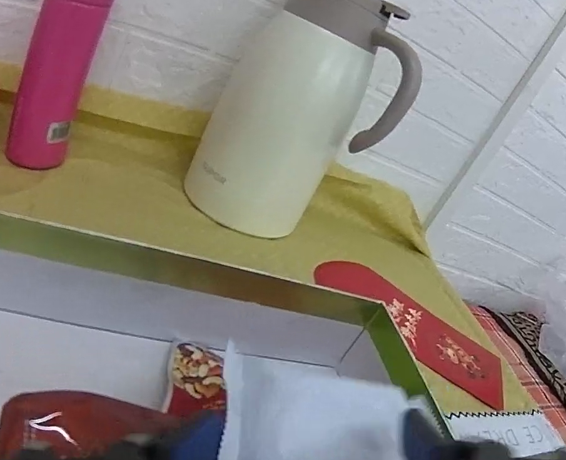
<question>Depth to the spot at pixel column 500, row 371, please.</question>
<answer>The distance from the camera to the spot at pixel column 500, row 371 is 43.9 centimetres.</answer>
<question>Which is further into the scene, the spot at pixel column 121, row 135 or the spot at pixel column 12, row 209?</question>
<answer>Given the spot at pixel column 121, row 135 and the spot at pixel column 12, row 209, the farther one from the lens is the spot at pixel column 121, row 135.</answer>
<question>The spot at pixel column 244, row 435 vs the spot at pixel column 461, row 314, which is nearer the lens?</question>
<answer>From the camera's viewpoint, the closer of the spot at pixel column 244, row 435 and the spot at pixel column 461, row 314 is the spot at pixel column 244, row 435.</answer>
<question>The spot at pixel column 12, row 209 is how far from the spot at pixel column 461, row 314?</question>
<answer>The actual distance between the spot at pixel column 461, row 314 and the spot at pixel column 12, row 209 is close to 49.0 centimetres.</answer>
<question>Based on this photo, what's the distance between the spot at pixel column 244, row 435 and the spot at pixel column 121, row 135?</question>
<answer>distance from the spot at pixel column 244, row 435 to the spot at pixel column 121, row 135 is roughly 41.1 centimetres</answer>
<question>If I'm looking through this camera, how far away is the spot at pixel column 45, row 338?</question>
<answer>The camera is separated from the spot at pixel column 45, row 338 by 24.1 centimetres.</answer>
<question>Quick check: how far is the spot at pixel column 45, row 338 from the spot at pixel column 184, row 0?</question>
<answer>Between the spot at pixel column 45, row 338 and the spot at pixel column 184, row 0, the distance is 34.7 centimetres.</answer>
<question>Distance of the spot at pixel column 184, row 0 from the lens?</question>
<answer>By my estimate, the spot at pixel column 184, row 0 is 42.7 centimetres from the camera.</answer>
